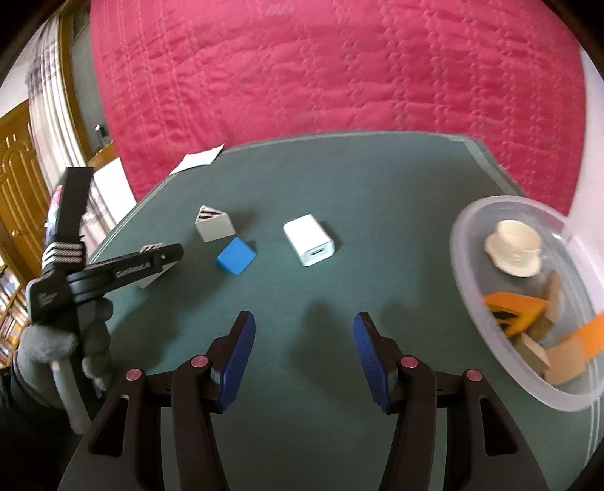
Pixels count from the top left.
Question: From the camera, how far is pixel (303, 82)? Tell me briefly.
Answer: Looking through the camera, pixel (303, 82) is about 43.8 cm away.

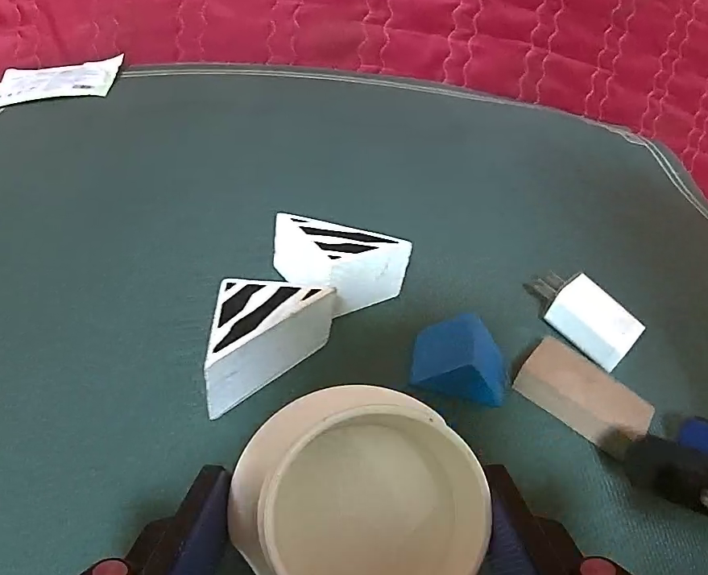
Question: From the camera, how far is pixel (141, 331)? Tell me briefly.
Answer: Looking through the camera, pixel (141, 331) is about 18.9 cm away.

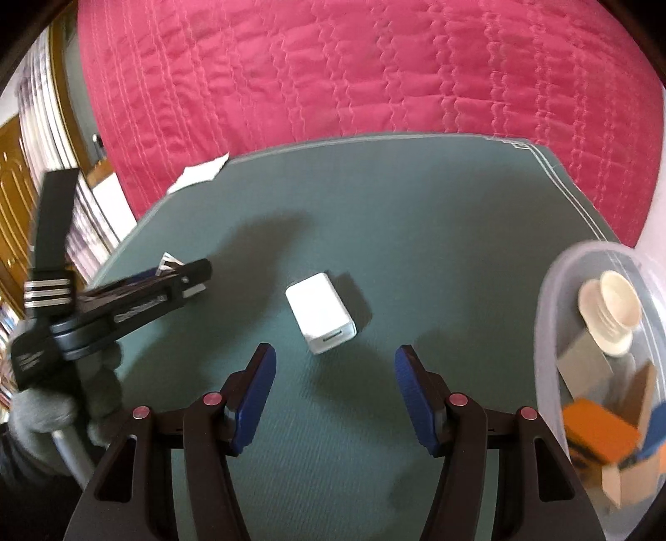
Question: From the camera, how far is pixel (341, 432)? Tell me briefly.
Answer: Looking through the camera, pixel (341, 432) is about 12.0 cm away.

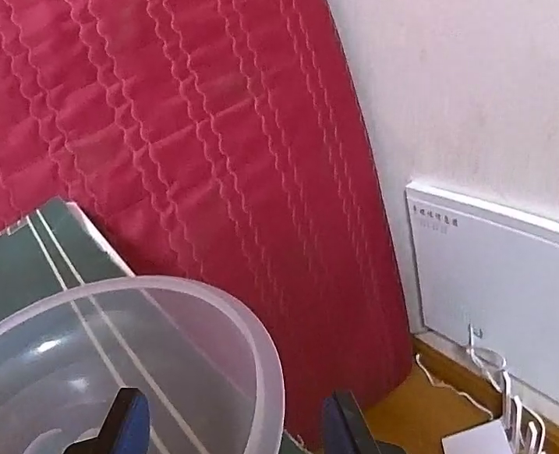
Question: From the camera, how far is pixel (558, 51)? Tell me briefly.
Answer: Looking through the camera, pixel (558, 51) is about 48.0 cm away.

